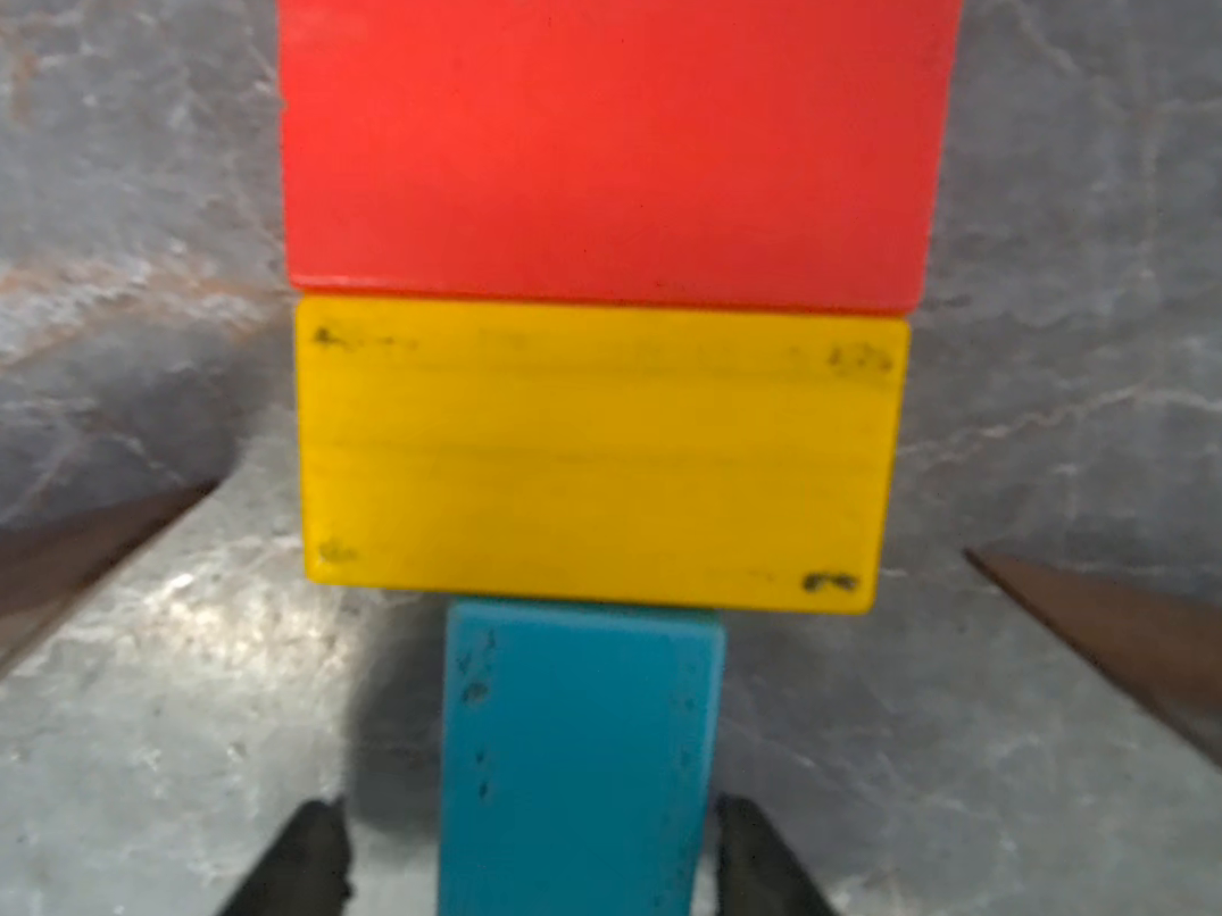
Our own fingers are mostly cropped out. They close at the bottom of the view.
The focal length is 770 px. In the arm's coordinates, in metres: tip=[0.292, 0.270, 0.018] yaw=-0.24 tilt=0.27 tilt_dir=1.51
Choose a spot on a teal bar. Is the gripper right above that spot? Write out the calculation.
Teal bar: at (574, 817)
Where the gripper would land: (518, 858)
Error right in the image ≈ 0.006 m
Error up in the image ≈ 0.012 m
Image right, in the arm's axes = (cos(yaw), sin(yaw)) = (cos(-0.24), sin(-0.24)) = (0.971, -0.238)
Image up, in the arm's axes = (-sin(yaw), cos(yaw)) = (0.238, 0.971)
Move = error right * image right + error up * image up = 0.006 * (0.971, -0.238) + 0.012 * (0.238, 0.971) = (0.009, 0.010) m
Target = tip + move = (0.292, 0.270) + (0.009, 0.010) = (0.301, 0.280) m
Length of the move = sqrt(0.009^2 + 0.010^2) = 0.013 m
Lined up (within 0.02 m)? 0.013 < 0.02, so yes
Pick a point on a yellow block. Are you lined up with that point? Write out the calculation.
Yellow block: at (597, 450)
Where the gripper would land: (518, 858)
Error right in the image ≈ 0.008 m
Error up in the image ≈ 0.051 m
Image right, in the arm's axes = (cos(yaw), sin(yaw)) = (cos(-0.24), sin(-0.24)) = (0.971, -0.238)
Image up, in the arm's axes = (-sin(yaw), cos(yaw)) = (0.238, 0.971)
Move = error right * image right + error up * image up = 0.008 * (0.971, -0.238) + 0.051 * (0.238, 0.971) = (0.020, 0.048) m
Target = tip + move = (0.292, 0.270) + (0.020, 0.048) = (0.312, 0.318) m
Length of the move = sqrt(0.020^2 + 0.048^2) = 0.052 m
Lined up (within 0.02 m)? 0.052 >= 0.02, so no
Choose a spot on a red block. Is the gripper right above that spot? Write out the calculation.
Red block: at (614, 121)
Where the gripper would land: (518, 858)
Error right in the image ≈ 0.008 m
Error up in the image ≈ 0.080 m
Image right, in the arm's axes = (cos(yaw), sin(yaw)) = (cos(-0.24), sin(-0.24)) = (0.971, -0.238)
Image up, in the arm's axes = (-sin(yaw), cos(yaw)) = (0.238, 0.971)
Move = error right * image right + error up * image up = 0.008 * (0.971, -0.238) + 0.080 * (0.238, 0.971) = (0.027, 0.076) m
Target = tip + move = (0.292, 0.270) + (0.027, 0.076) = (0.319, 0.346) m
Length of the move = sqrt(0.027^2 + 0.076^2) = 0.081 m
Lined up (within 0.02 m)? 0.081 >= 0.02, so no
